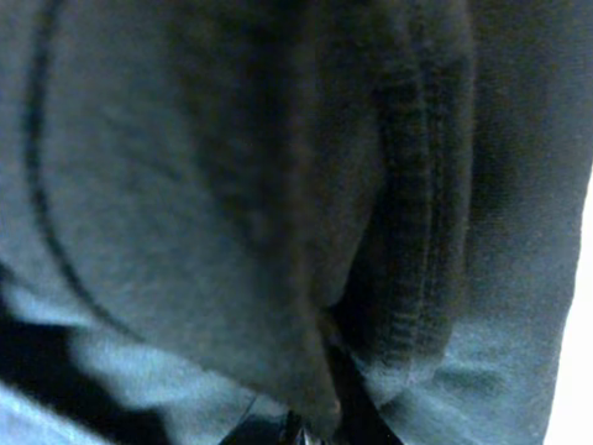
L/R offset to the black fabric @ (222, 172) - left by 2cm
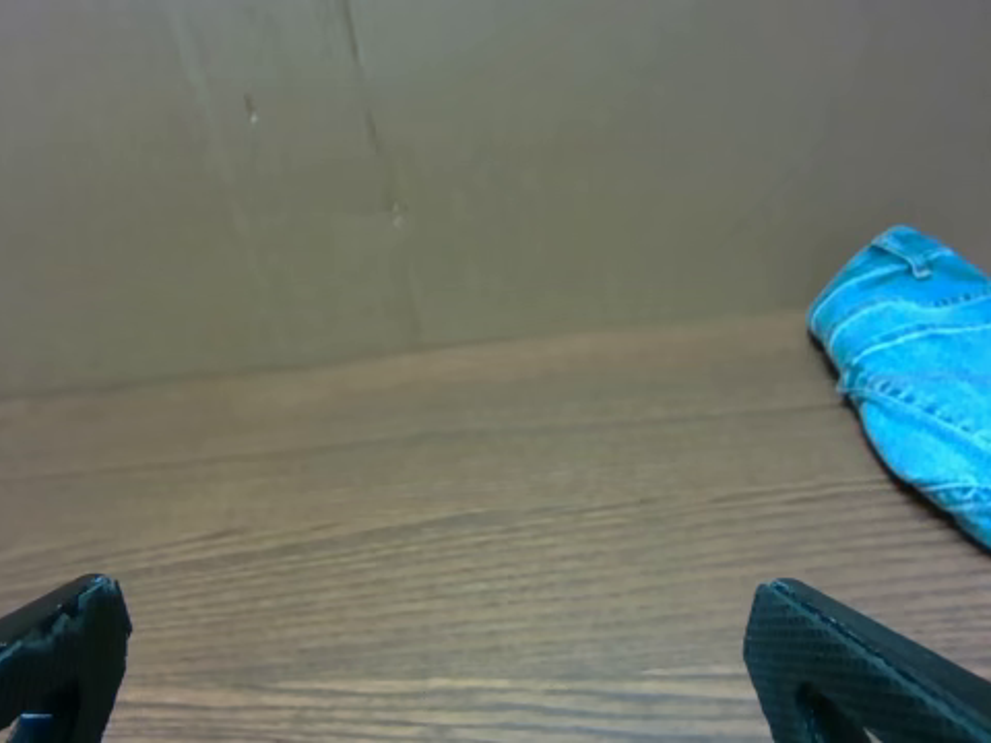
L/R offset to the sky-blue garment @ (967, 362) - right by 32cm
